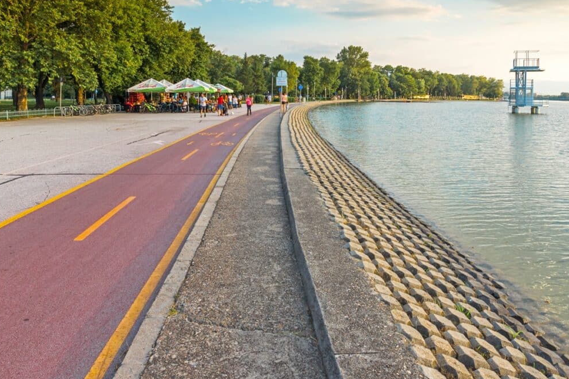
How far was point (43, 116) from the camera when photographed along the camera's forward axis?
38.0 m

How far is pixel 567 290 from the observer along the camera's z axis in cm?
796

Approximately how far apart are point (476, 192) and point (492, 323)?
435 inches

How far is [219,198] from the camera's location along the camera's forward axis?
31.1 feet

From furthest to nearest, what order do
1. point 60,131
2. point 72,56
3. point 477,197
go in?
point 72,56 → point 60,131 → point 477,197

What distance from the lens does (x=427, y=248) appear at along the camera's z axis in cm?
904

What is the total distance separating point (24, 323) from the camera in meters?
4.38

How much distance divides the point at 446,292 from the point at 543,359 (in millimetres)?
1656

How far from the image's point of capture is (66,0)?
114 ft

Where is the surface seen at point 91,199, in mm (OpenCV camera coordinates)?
(-3878, 201, 9416)

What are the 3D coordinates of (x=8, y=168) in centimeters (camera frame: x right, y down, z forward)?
(-768, -58, 1304)

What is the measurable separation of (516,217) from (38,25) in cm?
3422

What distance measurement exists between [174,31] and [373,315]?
59717mm

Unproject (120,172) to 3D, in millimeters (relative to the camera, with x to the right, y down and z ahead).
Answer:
(-4419, -471, 12643)

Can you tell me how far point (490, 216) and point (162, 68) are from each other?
162ft

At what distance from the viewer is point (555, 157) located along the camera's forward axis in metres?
25.6

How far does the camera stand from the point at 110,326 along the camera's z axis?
14.3 feet

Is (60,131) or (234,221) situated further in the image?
(60,131)

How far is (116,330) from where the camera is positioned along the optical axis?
4289 millimetres

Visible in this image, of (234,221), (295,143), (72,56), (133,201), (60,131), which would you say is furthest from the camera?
(72,56)

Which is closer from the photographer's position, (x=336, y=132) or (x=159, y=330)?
(x=159, y=330)

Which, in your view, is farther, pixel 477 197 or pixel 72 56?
pixel 72 56

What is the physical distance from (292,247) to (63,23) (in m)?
39.5
